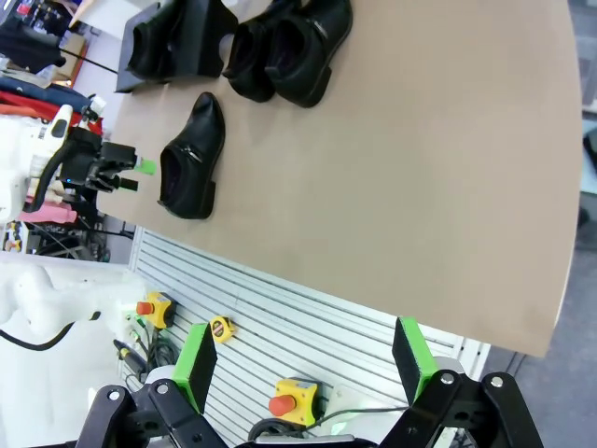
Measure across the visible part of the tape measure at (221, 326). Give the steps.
True size ≈ 6.0 cm
Edge pixels: (218, 315), (226, 340)
Size in pixels = √((226 − 218)² + (340 − 315)²) = 26 px
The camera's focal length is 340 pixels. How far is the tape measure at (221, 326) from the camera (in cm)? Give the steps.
Depth = focal length × true size / size in pixels = 340 × 6.0 / 26 = 78.5 cm
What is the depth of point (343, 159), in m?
0.49
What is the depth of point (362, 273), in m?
0.46
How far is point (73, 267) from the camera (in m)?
1.73
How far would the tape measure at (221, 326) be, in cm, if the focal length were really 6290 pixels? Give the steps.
Depth = focal length × true size / size in pixels = 6290 × 6.0 / 26 = 1451.5 cm
